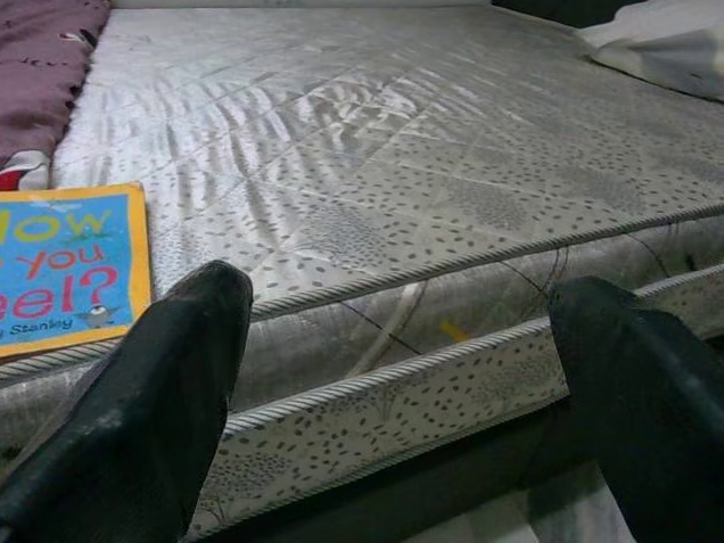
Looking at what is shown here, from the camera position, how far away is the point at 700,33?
81.4 cm

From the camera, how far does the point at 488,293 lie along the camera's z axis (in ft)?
1.246

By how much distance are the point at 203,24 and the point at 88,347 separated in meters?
1.094

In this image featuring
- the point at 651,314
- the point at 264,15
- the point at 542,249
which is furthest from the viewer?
the point at 264,15

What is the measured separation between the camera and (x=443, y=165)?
0.527 metres

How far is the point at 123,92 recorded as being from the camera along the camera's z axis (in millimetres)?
691

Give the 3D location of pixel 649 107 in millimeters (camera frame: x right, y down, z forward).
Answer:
(474, -270, 760)

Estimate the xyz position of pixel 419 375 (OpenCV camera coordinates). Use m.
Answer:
(0.046, 0.083, 0.375)

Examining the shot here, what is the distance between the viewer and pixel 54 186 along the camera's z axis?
0.450 metres

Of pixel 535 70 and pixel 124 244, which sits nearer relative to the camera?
pixel 124 244

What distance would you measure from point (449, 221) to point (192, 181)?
260 mm

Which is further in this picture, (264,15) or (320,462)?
(264,15)

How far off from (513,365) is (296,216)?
0.789ft

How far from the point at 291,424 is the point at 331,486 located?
0.119 meters

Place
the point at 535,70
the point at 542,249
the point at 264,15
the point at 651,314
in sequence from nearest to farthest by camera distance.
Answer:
the point at 651,314, the point at 542,249, the point at 535,70, the point at 264,15

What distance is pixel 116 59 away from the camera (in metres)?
0.837

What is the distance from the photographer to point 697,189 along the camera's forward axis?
1.677 feet

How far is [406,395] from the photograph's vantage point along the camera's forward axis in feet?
1.257

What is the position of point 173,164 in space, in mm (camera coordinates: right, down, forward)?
(-204, -116, 502)

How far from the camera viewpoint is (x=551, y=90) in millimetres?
809

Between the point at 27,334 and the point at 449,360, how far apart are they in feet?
0.958

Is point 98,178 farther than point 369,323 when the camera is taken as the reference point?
Yes

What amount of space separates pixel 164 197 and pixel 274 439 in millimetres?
251
